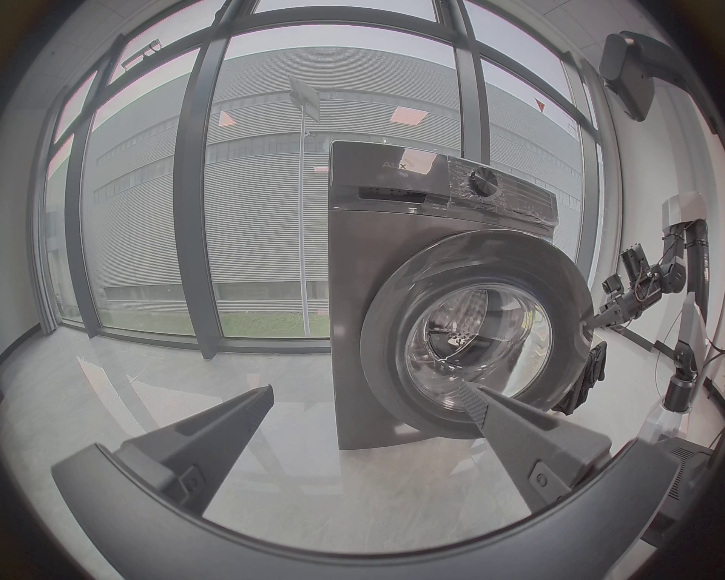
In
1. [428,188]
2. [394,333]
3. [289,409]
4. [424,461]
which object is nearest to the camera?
[428,188]

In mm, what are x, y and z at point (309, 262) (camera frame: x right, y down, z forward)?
(-271, -142, 982)

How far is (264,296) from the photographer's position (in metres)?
1.009

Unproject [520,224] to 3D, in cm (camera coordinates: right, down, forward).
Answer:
(35.6, -14.7, 35.3)

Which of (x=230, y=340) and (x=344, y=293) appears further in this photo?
(x=230, y=340)

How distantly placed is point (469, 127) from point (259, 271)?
54.18 inches

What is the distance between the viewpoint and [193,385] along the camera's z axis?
2.311 feet

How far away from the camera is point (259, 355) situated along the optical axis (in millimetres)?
1012

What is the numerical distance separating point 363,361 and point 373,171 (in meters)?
0.347

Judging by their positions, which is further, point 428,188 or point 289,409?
point 289,409

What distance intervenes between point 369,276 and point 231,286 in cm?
95.5

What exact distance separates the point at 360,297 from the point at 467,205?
10.57 inches

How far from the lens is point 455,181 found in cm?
31.0

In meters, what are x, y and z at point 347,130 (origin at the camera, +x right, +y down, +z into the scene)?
(-0.070, -0.781, 0.794)

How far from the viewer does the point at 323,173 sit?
2.802 ft

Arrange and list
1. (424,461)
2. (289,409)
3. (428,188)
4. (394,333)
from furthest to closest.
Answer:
1. (289,409)
2. (424,461)
3. (394,333)
4. (428,188)

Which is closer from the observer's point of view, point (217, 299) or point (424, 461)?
point (424, 461)

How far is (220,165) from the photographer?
761 millimetres

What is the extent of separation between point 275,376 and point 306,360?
0.191 meters

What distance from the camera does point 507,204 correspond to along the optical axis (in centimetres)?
33.1

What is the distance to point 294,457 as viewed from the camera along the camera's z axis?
0.498 m

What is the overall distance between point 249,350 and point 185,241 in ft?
2.216

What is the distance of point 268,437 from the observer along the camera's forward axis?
55.4 centimetres
